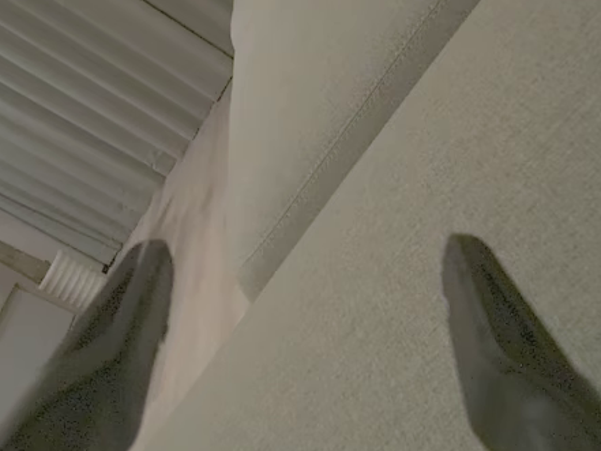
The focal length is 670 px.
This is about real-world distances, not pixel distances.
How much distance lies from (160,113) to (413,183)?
12.680 feet

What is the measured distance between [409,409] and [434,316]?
0.04 m

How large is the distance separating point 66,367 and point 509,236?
21.3 cm

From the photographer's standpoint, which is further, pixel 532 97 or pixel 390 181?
pixel 390 181

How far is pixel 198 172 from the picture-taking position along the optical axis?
3360 millimetres

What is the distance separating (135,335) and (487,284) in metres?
0.05

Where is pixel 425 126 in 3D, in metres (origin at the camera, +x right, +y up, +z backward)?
(0.072, 0.057, -0.386)

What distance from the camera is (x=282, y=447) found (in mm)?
334

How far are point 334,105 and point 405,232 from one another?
372mm

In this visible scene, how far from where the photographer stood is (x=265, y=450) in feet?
1.15

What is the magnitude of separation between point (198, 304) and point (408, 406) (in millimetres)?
1905

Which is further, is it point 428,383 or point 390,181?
point 390,181

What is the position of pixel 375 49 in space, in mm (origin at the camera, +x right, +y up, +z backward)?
(74, 174, -657)

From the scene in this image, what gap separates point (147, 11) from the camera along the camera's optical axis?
12.361 ft

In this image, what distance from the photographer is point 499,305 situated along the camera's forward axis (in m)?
0.09

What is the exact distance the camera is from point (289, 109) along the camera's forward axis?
76.6 cm

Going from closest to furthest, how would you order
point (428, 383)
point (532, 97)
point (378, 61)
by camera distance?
1. point (428, 383)
2. point (532, 97)
3. point (378, 61)

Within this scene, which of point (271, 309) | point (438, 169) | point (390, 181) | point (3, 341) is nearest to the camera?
point (438, 169)

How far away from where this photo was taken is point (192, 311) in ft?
6.91

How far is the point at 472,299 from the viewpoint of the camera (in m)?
0.10

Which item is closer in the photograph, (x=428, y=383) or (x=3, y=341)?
(x=428, y=383)

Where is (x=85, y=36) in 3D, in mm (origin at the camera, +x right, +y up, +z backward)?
(-1228, 1083, -3793)

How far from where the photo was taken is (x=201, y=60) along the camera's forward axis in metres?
3.92
